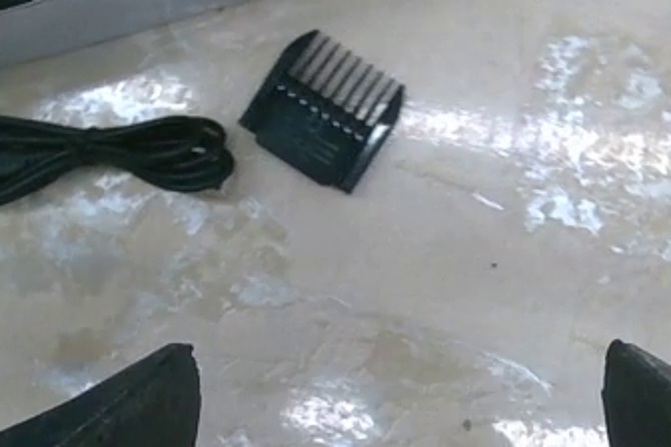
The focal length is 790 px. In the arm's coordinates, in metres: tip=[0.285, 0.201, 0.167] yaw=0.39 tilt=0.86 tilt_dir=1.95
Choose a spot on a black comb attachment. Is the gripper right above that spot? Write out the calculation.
Black comb attachment: pixel (322, 114)
Spot straight below the gripper: (399, 308)
Gap right in the image: about -0.029 m
Gap up in the image: about 0.072 m
Image right, in the arm's axes = (cos(yaw), sin(yaw)) = (cos(0.39), sin(0.39)) = (0.925, 0.380)
Image up, in the arm's axes = (-sin(yaw), cos(yaw)) = (-0.380, 0.925)
Move = gap right * image right + gap up * image up = -0.029 * (0.925, 0.380) + 0.072 * (-0.380, 0.925) = (-0.054, 0.056) m
Target = tip + move = (0.285, 0.201) + (-0.054, 0.056) = (0.231, 0.257) m
Length of the move = sqrt((-0.054)^2 + 0.056^2) = 0.078 m
Lined up (within 0.02 m)? 0.078 >= 0.02, so no
